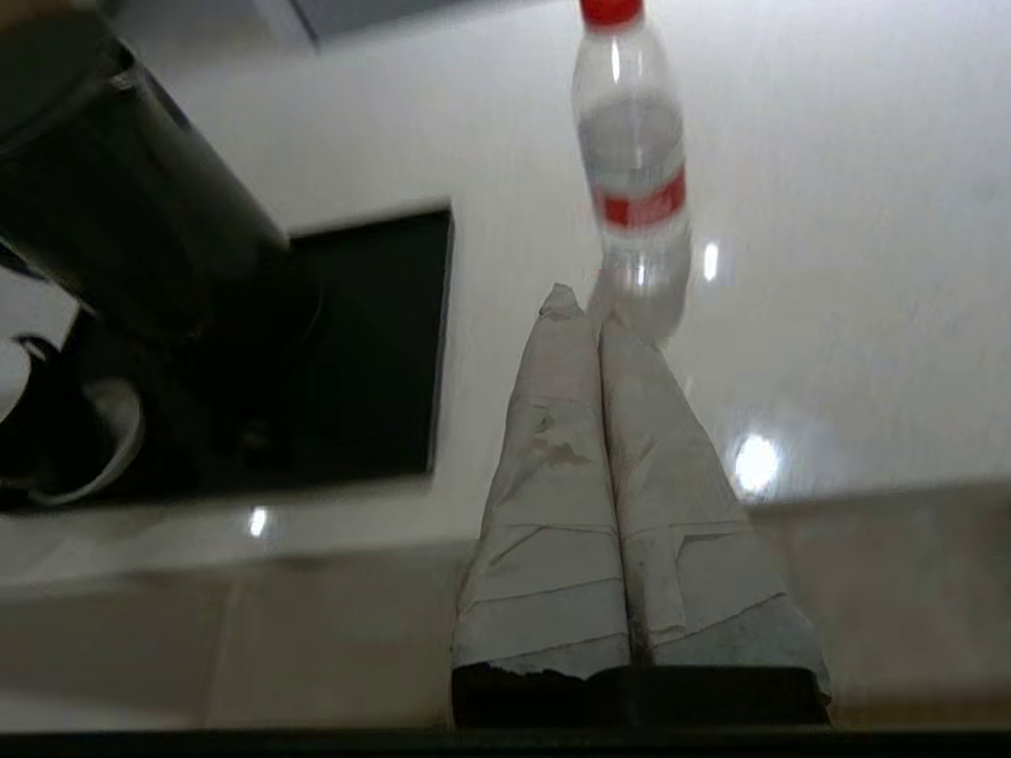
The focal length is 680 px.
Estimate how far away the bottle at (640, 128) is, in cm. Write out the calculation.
Real size ≈ 5.9 cm
Endpoints: (578, 139), (681, 122)
Size in pixels = √((681 − 578)² + (139 − 122)²) = 104 px
Distance from the camera = focal length × real size ÷ size in pixels = 680 × 5.9 ÷ 104 = 38.6 cm
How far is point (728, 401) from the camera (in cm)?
41.9
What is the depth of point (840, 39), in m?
0.561
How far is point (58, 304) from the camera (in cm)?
63.9
